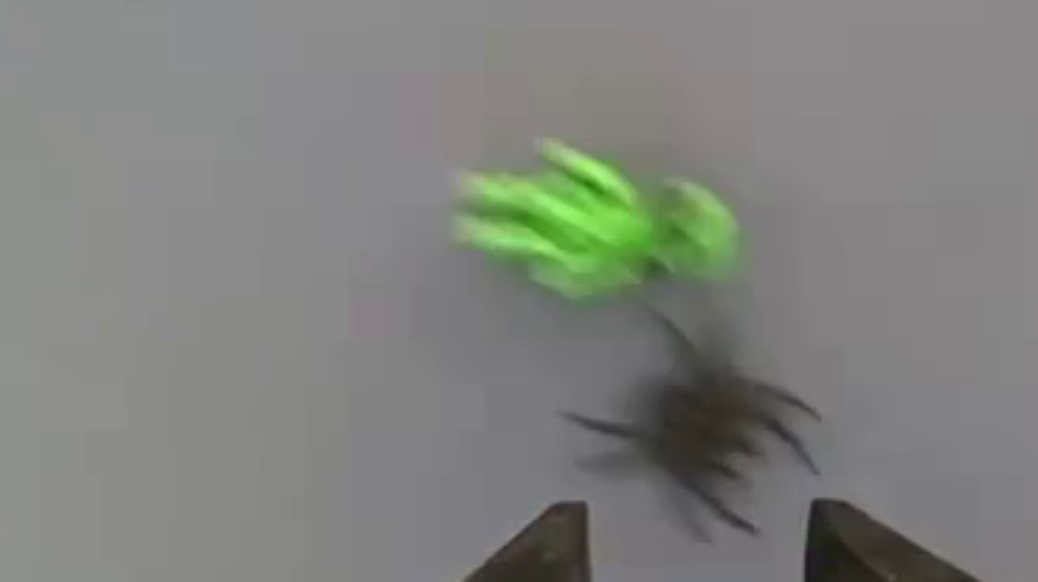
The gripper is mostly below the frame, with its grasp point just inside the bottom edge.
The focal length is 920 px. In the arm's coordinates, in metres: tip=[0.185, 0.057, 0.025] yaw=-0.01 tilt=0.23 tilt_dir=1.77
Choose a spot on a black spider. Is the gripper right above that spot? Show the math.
Black spider: pixel (701, 425)
Where the gripper would land: (694, 483)
Offset right in the picture ≈ 0.001 m
Offset up in the picture ≈ 0.009 m
Picture right, in the arm's axes = (cos(yaw), sin(yaw)) = (cos(-0.01), sin(-0.01)) = (1.000, -0.010)
Picture up, in the arm's axes = (-sin(yaw), cos(yaw)) = (0.010, 1.000)
Move = offset right × picture right + offset up × picture up = 0.001 × (1.000, -0.010) + 0.009 × (0.010, 1.000) = (0.001, 0.009) m
Goal = tip + move = (0.185, 0.057) + (0.001, 0.009) = (0.186, 0.066) m
Length of the move = √(0.001² + 0.009²) = 0.009 m
Lined up (within 0.02 m)? 0.009 < 0.02, so yes
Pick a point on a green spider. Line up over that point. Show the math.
Green spider: pixel (594, 223)
Where the gripper would land: (694, 483)
Offset right in the picture ≈ -0.015 m
Offset up in the picture ≈ 0.039 m
Picture right, in the arm's axes = (cos(yaw), sin(yaw)) = (cos(-0.01), sin(-0.01)) = (1.000, -0.010)
Picture up, in the arm's axes = (-sin(yaw), cos(yaw)) = (0.010, 1.000)
Move = offset right × picture right + offset up × picture up = -0.015 × (1.000, -0.010) + 0.039 × (0.010, 1.000) = (-0.015, 0.039) m
Goal = tip + move = (0.185, 0.057) + (-0.015, 0.039) = (0.170, 0.096) m
Length of the move = √((-0.015)² + 0.039²) = 0.042 m
Lined up before the move (within 0.02 m)? 0.042 ≥ 0.02, so no
